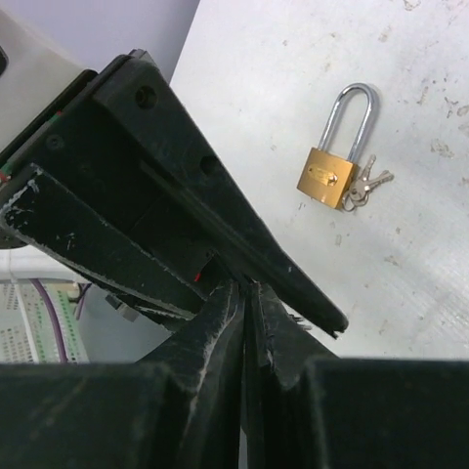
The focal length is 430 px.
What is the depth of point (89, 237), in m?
0.14
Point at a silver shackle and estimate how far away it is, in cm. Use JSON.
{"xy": [358, 87], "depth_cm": 39.9}
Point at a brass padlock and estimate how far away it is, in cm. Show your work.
Pixel: (329, 171)
Edges: (316, 199), (367, 85)
Apparent size = √((367 - 316)² + (199 - 85)²) = 125 px
Physical size ≈ 11.6 cm
Depth = focal length × physical size / apparent size = 430 × 11.6 / 125 = 39.9 cm
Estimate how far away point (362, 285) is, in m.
0.39
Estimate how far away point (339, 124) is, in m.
0.42
